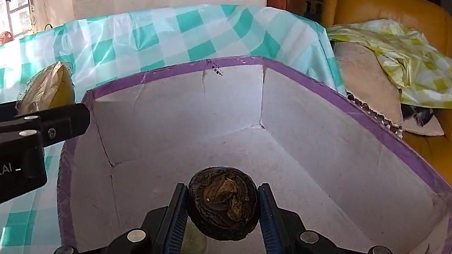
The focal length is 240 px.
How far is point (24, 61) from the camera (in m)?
0.449
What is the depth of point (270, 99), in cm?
34.1
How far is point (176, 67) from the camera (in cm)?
29.4
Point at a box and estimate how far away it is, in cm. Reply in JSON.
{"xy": [370, 122], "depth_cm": 19.7}
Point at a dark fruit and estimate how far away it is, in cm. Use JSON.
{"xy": [223, 203], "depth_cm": 10.6}
